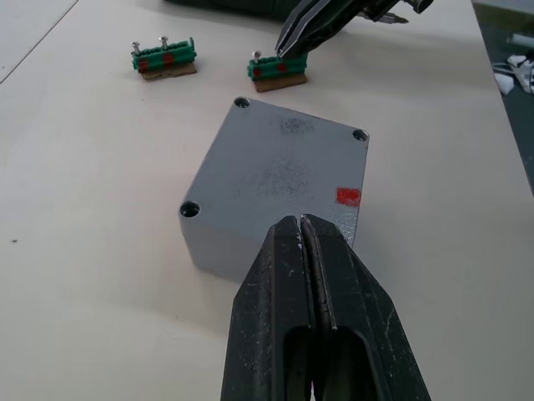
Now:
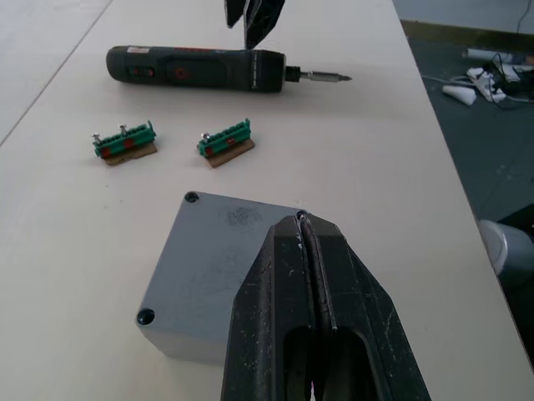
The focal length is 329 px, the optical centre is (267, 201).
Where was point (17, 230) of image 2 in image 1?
[48, 130]
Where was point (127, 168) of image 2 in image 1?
[164, 85]
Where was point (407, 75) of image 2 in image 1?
[464, 32]
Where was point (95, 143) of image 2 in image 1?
[134, 53]
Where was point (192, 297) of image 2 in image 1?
[240, 197]
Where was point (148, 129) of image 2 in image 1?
[189, 46]
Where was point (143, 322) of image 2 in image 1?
[186, 214]
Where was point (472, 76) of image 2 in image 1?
[513, 63]
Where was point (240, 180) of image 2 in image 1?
hidden
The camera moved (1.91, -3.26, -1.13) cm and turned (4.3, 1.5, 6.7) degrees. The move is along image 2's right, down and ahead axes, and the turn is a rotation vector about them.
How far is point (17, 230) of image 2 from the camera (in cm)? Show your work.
Same point in image 1: (48, 130)
Lens distortion: small
Without the rotation = (48, 130) rotated by (-4.3, -1.5, -6.7) degrees = (32, 181)
Parallax in y = 181 - 230 = -49 px
Pixels from centre = 181 - 201 = -20 px
Depth = (focal length * move down - pixels from centre * move ahead) / parallax = (329 * (-3.26) - (-20) * (-1.13)) / (-49) = (-1072.54 - 22.6) / (-49) = -1095.14 / (-49) = 22.3 cm
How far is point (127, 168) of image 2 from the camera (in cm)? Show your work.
Same point in image 1: (164, 85)
Lens distortion: small
Without the rotation = (164, 85) rotated by (-4.3, -1.5, -6.7) degrees = (146, 124)
Parallax in y = 124 - 168 = -44 px
Pixels from centre = 124 - 201 = -77 px
Depth = (focal length * move down - pixels from centre * move ahead) / parallax = (329 * (-3.26) - (-77) * (-1.13)) / (-44) = (-1072.54 - 87.01) / (-44) = -1159.55 / (-44) = 26.4 cm
